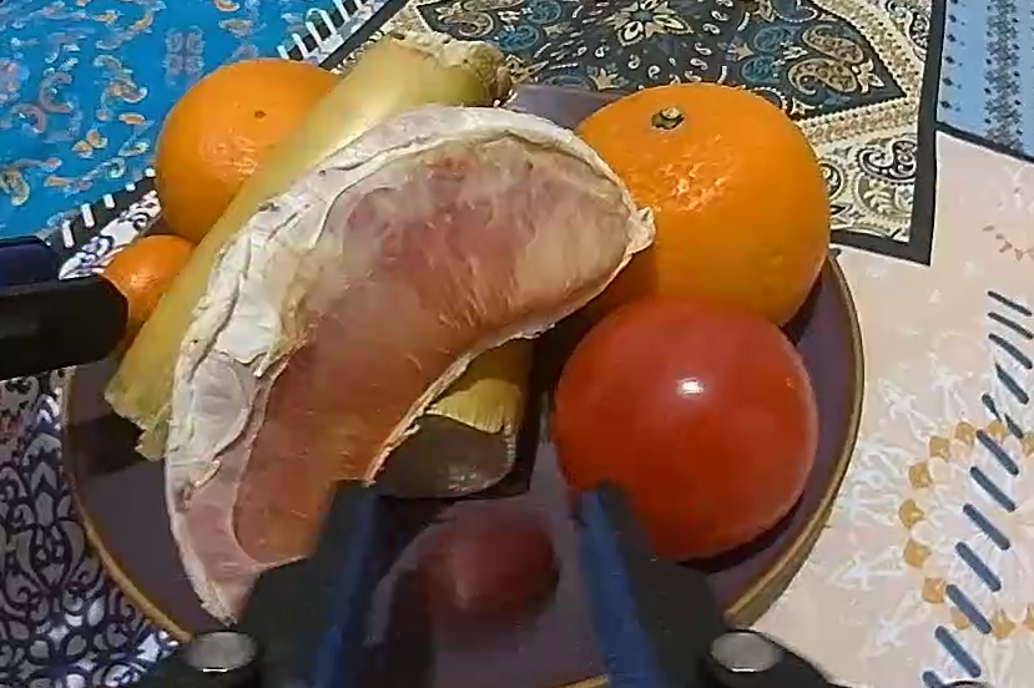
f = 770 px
Input: In the image, which direction should the red tomato near (x=686, y=403) be nudged to increase its distance from the peeled pomelo wedge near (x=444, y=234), left or right?
Output: right
Input: Would the centre of the photo get closer to the red tomato near (x=686, y=403) if the red tomato near (x=686, y=403) were nudged slightly rightward?
Output: no
Input: Trimming the image upward from its lower edge, which of the peeled pomelo wedge or the red tomato near (x=686, y=403) is the last to be trimmed off?
Output: the peeled pomelo wedge
